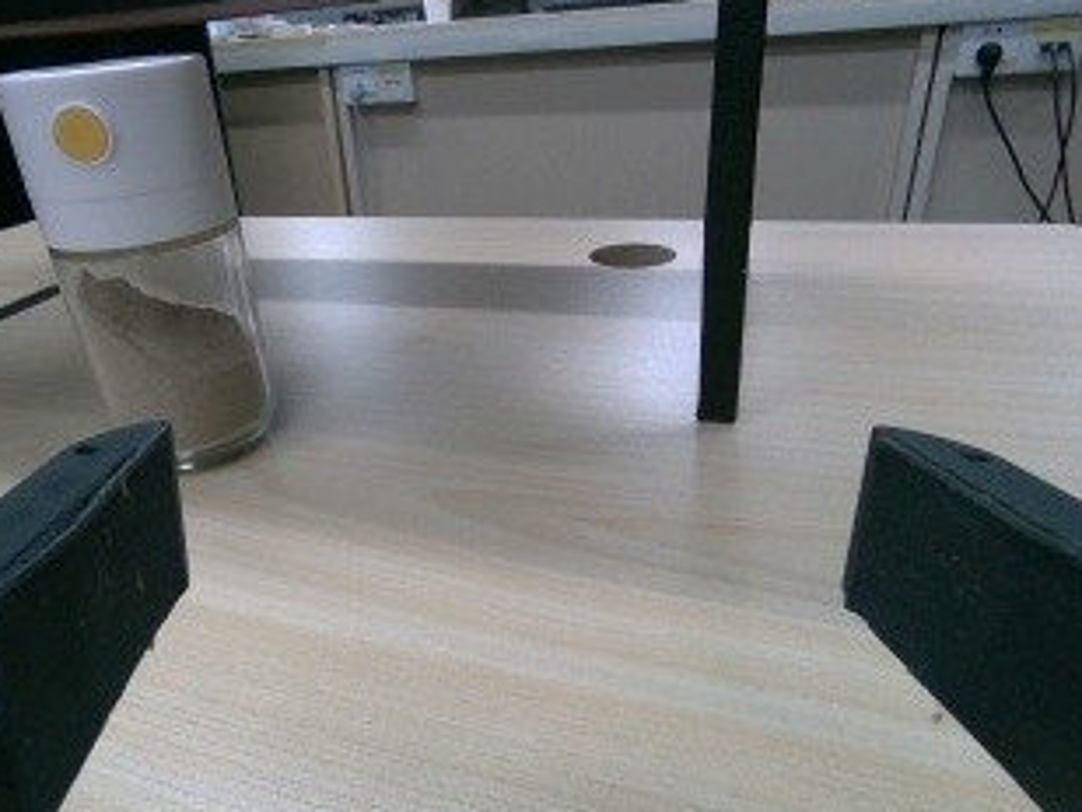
- width of the white cap in scene: 7.5 cm
- the white cap z distance from camera: 27.3 cm
